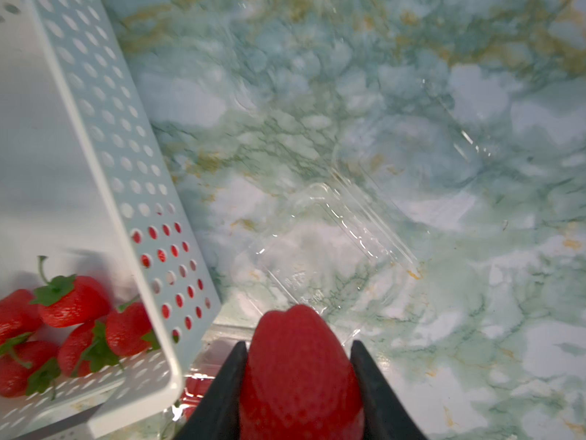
<question>What's the depth to the spot at (36, 172)?
A) 217 mm
B) 146 mm</question>
<answer>A</answer>
<question>Say how much deeper the spot at (425, 212) sits than the spot at (185, 352).
A) 103 mm
B) 60 mm</question>
<answer>B</answer>
<question>how far between the spot at (494, 101) and the spot at (185, 352)
A) 616 mm
B) 284 mm
C) 1336 mm
D) 131 mm</question>
<answer>B</answer>
